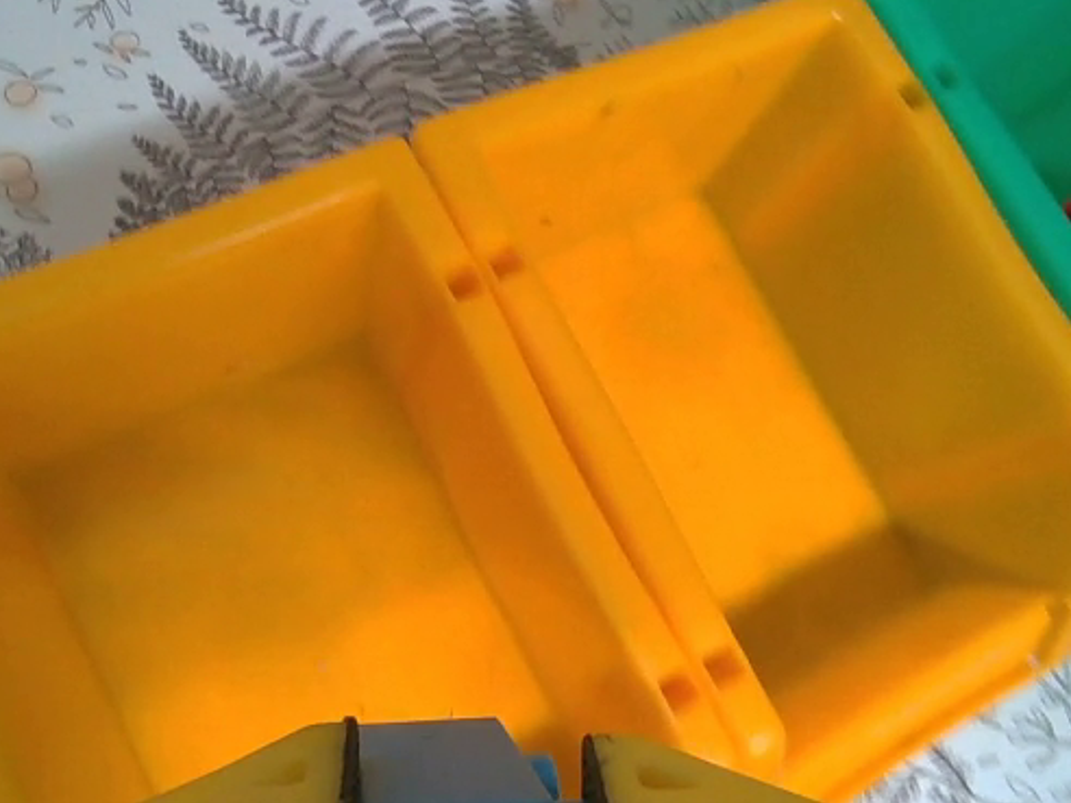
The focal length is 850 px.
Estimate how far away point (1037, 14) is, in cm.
25.5
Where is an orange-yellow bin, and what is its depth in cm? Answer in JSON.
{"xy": [867, 468], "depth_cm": 25.6}
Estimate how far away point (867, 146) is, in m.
0.212
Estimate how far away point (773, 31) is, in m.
0.195
